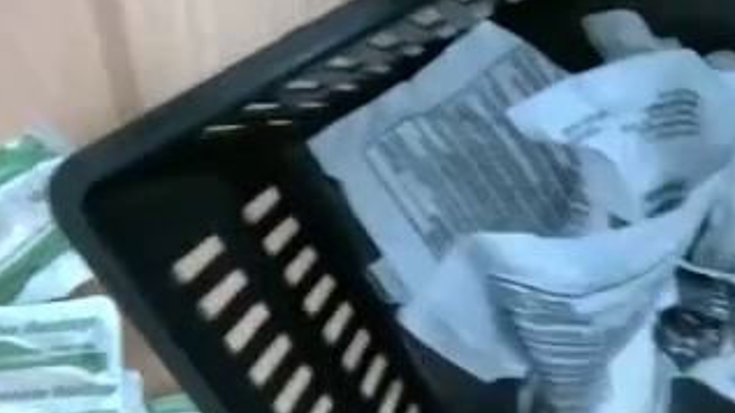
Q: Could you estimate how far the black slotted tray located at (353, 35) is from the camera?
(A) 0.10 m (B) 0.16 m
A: A
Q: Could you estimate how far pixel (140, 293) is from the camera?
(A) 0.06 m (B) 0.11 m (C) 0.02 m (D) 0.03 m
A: B
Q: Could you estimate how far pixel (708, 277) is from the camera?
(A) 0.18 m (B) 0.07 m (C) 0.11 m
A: C
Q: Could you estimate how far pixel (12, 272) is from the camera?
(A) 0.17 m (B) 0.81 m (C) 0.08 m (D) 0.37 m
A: A
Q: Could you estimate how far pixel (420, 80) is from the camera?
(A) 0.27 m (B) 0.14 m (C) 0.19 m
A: B
